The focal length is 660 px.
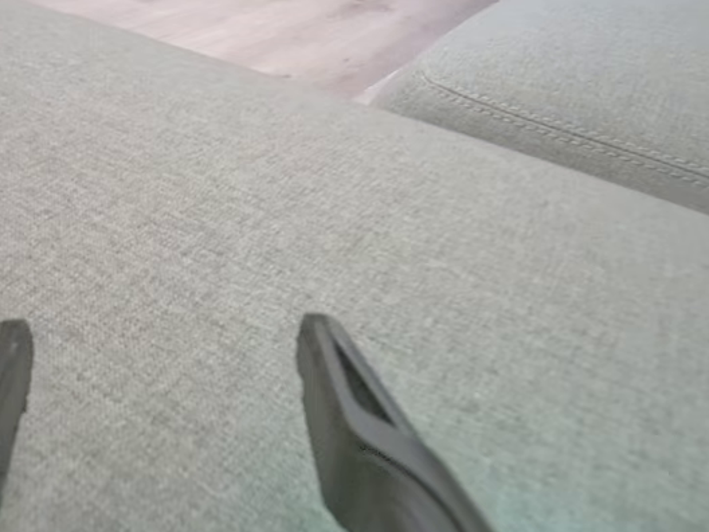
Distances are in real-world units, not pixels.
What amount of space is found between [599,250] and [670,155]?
24.9cm

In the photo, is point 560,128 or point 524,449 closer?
point 524,449

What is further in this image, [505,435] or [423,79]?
[423,79]

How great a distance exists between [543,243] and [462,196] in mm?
29

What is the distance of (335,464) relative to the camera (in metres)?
0.085

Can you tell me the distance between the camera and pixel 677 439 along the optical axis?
0.145 metres

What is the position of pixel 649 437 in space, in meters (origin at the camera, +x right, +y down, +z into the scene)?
(0.053, 0.032, 0.144)

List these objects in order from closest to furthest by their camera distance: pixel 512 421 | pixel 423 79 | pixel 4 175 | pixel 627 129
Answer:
pixel 512 421 < pixel 4 175 < pixel 627 129 < pixel 423 79

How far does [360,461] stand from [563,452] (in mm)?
66

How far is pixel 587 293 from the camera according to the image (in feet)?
0.604

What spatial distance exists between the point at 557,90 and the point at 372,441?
412 mm

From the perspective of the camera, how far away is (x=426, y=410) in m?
0.133

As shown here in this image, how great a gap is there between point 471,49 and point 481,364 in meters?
0.391

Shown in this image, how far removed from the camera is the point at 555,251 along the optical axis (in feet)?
0.659

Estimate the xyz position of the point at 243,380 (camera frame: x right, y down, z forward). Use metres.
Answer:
(-0.021, 0.022, 0.126)

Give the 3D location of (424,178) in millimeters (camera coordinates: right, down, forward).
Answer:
(21, -28, 231)

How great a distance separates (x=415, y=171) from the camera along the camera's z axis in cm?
23.4

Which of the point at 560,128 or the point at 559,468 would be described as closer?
the point at 559,468

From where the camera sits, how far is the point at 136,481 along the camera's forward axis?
10.2 cm

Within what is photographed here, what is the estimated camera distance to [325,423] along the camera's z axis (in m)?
0.088

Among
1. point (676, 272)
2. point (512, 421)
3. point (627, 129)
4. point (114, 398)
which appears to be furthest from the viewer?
point (627, 129)

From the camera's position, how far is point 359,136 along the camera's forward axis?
0.830ft

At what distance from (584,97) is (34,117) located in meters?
0.347
